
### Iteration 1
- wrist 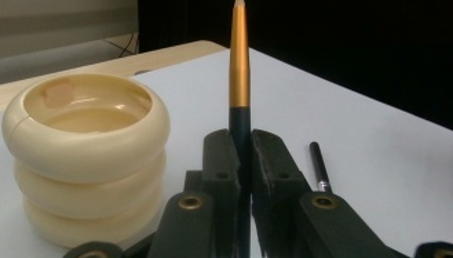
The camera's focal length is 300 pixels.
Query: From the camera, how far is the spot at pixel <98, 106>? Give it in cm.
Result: 23.1
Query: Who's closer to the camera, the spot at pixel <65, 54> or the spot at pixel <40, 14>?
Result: spot at pixel <40, 14>
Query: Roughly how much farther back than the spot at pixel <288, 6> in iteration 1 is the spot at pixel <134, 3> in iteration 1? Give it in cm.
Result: 66.7
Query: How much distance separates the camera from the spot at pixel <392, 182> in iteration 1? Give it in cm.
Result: 34.8

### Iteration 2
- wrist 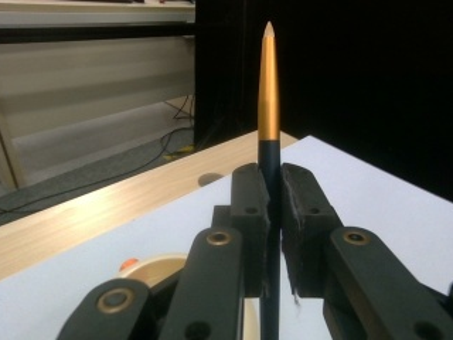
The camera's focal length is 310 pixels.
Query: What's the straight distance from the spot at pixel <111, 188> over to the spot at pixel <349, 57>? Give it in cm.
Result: 92.4
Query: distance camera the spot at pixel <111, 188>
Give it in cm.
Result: 44.6
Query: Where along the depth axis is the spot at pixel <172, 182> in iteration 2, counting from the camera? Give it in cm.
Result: 47.6
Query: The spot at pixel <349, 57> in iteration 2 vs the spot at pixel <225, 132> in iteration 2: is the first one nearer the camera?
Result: yes

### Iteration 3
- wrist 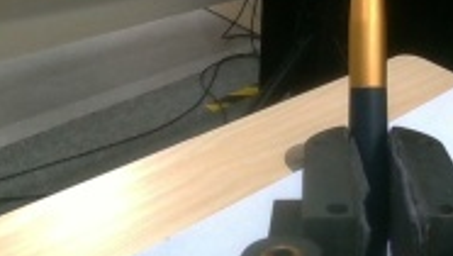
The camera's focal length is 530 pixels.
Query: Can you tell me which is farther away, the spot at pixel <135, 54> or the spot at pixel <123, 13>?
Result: spot at pixel <135, 54>
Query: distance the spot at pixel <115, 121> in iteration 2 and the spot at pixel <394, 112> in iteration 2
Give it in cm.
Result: 149.4
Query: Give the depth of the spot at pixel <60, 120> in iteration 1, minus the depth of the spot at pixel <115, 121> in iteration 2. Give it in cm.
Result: -162.4

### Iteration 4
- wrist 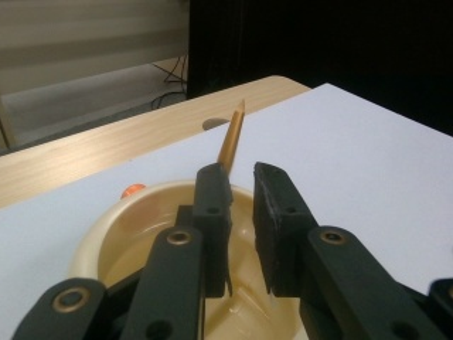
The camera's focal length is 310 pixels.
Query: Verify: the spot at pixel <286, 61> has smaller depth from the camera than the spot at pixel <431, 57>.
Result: no
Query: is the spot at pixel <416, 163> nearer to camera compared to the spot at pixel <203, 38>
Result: yes
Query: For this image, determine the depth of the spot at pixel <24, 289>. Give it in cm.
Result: 18.4
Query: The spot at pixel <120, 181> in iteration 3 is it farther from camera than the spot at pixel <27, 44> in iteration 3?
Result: no
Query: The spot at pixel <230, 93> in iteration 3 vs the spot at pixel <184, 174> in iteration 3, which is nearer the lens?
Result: spot at pixel <184, 174> in iteration 3
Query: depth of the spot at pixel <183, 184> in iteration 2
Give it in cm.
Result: 47.3
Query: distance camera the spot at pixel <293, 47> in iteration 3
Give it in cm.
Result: 147.7
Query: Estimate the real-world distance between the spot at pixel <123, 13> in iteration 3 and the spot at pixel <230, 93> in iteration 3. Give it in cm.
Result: 46.7
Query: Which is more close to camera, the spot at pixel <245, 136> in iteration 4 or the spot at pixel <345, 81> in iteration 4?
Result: spot at pixel <245, 136> in iteration 4
